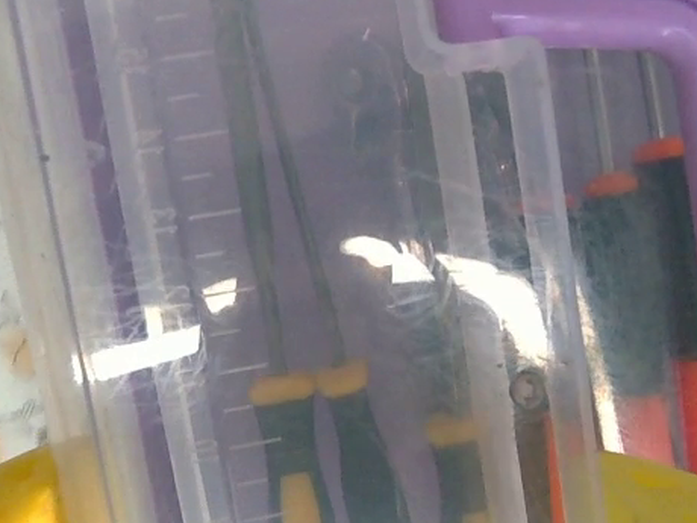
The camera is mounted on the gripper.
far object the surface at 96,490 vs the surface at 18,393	the surface at 18,393
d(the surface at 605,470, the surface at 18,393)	18.7 cm
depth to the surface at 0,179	19.1 cm
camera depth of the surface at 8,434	19.6 cm
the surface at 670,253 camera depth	14.2 cm
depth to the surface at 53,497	7.5 cm
